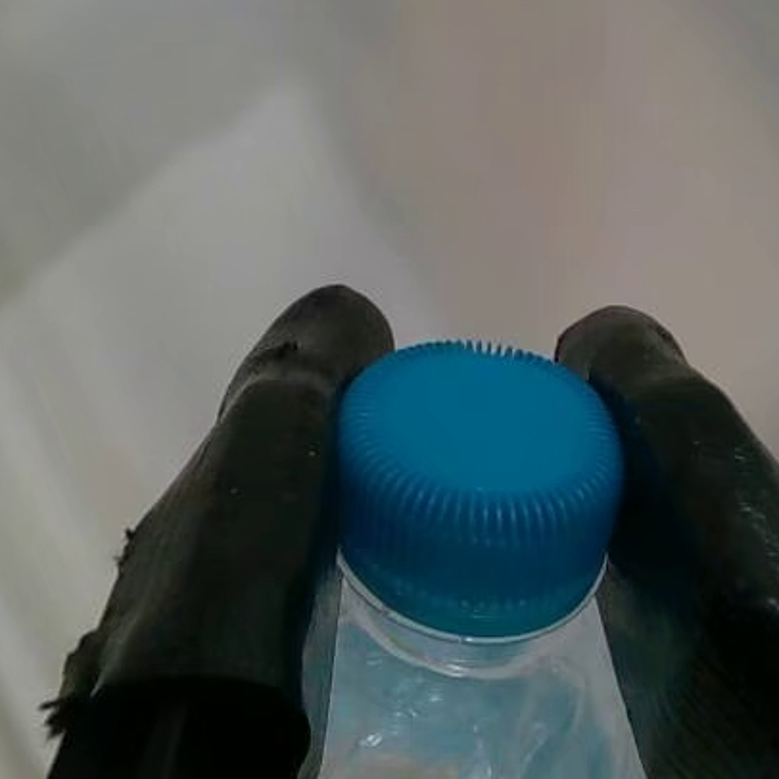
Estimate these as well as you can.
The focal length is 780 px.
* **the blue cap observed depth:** 7 cm
